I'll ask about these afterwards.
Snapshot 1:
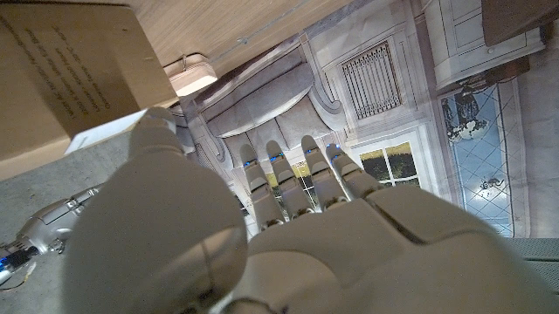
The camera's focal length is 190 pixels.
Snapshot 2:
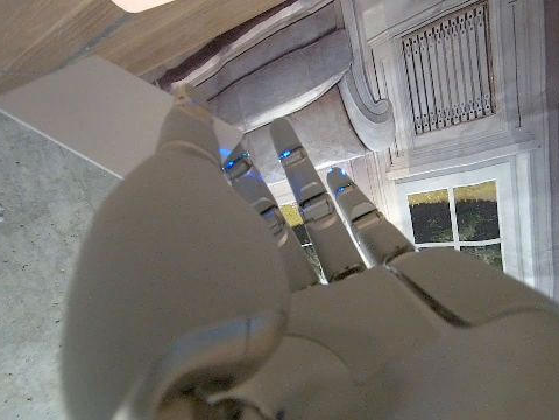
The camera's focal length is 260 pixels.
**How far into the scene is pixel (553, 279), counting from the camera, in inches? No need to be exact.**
22

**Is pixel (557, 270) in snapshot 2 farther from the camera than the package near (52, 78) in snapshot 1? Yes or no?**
Yes.

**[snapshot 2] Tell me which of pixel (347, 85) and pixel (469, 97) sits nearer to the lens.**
pixel (469, 97)

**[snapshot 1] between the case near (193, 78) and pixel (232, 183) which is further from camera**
pixel (232, 183)

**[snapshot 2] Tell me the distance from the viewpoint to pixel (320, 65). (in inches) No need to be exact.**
24

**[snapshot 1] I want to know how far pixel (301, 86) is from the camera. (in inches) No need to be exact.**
29

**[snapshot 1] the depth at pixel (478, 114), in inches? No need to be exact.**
22

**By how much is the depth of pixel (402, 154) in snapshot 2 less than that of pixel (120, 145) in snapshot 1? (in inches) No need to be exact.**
12

